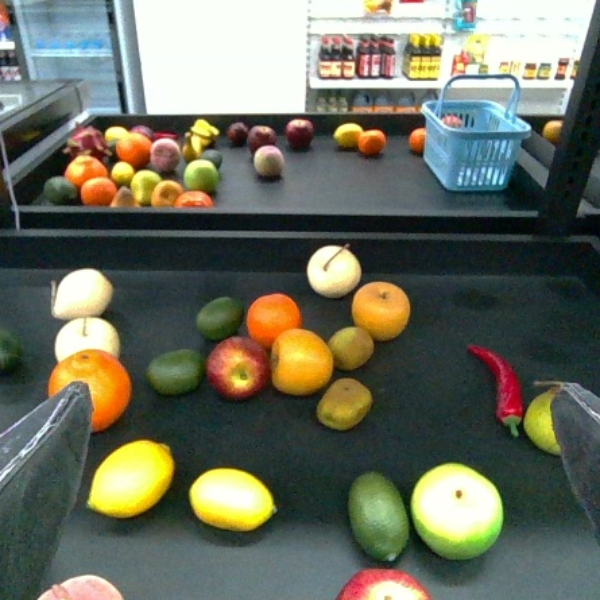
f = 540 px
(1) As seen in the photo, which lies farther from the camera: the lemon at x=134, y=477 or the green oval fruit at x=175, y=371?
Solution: The green oval fruit.
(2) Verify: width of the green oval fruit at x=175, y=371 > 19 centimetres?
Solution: No.
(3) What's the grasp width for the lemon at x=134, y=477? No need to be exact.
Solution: 7 centimetres.
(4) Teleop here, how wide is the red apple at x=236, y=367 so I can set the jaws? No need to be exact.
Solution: 8 centimetres.
